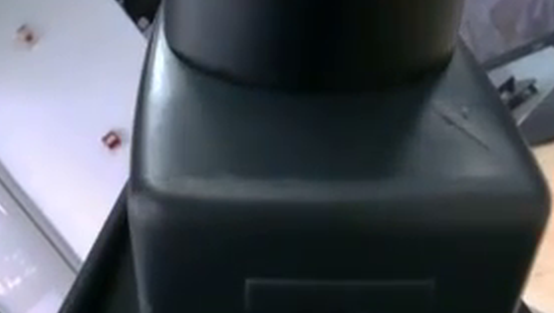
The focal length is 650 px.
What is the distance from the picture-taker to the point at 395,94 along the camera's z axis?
0.069 metres

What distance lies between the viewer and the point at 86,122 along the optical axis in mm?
3665

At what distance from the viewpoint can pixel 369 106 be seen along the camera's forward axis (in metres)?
0.067

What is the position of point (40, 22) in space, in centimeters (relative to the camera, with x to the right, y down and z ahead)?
(-131.4, -73.9, 359.8)

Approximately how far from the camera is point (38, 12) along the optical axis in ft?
11.778

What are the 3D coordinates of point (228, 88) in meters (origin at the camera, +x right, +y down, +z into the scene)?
(-0.005, -0.007, 0.068)

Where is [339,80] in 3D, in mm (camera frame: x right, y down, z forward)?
(6, -7, 67)

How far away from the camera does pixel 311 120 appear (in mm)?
64

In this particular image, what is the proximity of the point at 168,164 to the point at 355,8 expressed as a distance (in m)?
0.023

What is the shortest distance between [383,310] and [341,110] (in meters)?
0.020

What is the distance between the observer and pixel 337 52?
65 mm

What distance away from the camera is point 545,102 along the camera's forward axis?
105.2 cm

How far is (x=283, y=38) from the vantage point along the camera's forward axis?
65mm

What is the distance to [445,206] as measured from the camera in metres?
0.057
